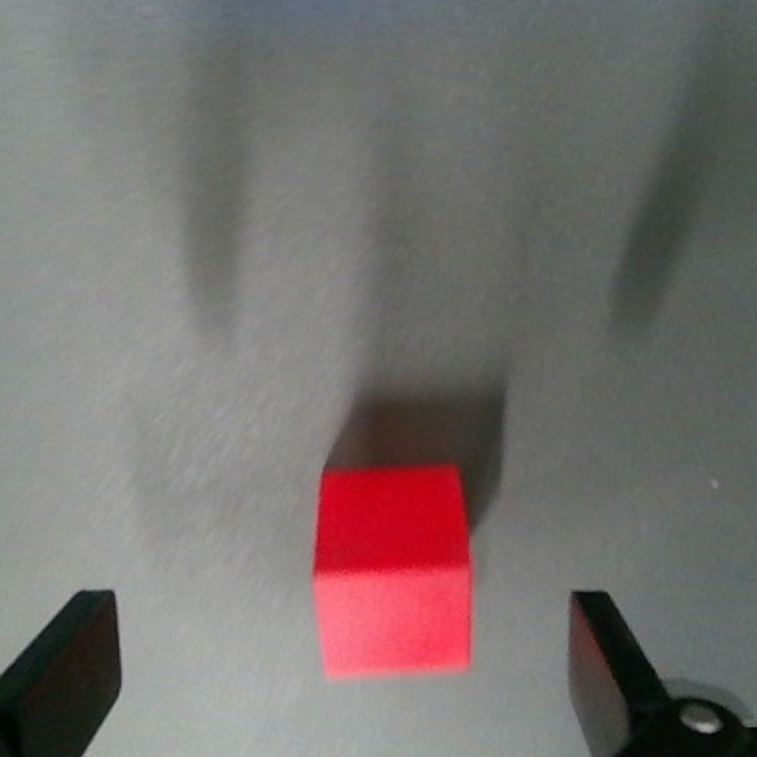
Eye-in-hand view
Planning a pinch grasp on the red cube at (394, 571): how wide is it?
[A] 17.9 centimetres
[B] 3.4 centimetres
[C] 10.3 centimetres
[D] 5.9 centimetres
B
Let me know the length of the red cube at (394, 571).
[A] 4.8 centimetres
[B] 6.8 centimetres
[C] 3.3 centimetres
A
